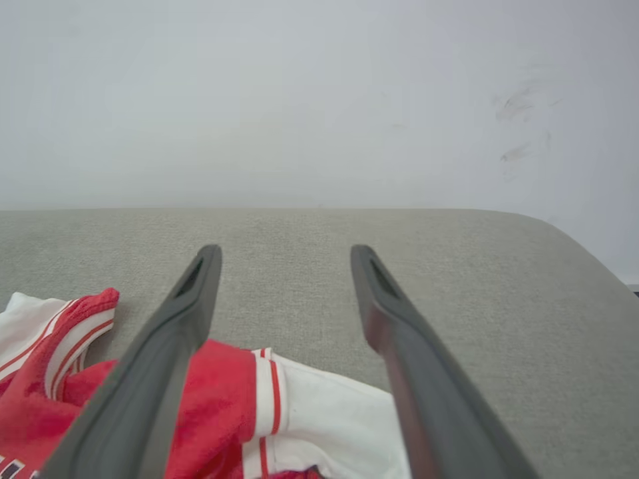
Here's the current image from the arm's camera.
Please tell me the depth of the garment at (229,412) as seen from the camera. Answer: 16.7 centimeters
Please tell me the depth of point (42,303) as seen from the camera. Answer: 26.1 centimeters
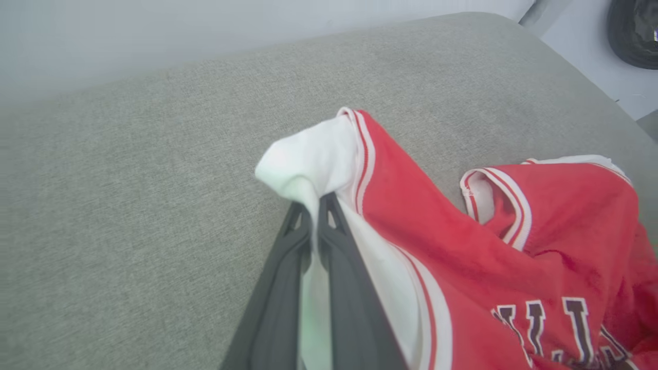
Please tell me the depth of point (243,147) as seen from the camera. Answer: 22.1 centimeters
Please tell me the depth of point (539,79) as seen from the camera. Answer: 36.2 centimeters
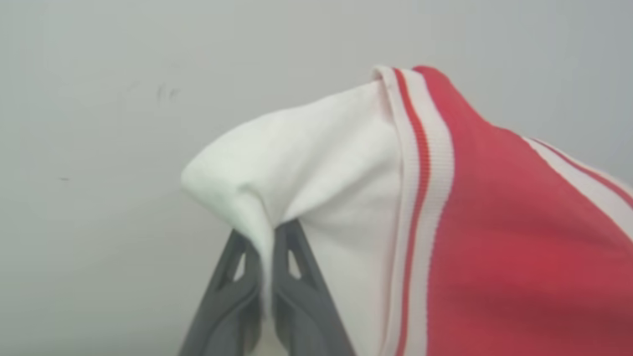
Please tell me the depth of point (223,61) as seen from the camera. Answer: 40.3 centimeters
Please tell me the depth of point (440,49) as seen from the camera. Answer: 46.0 centimeters
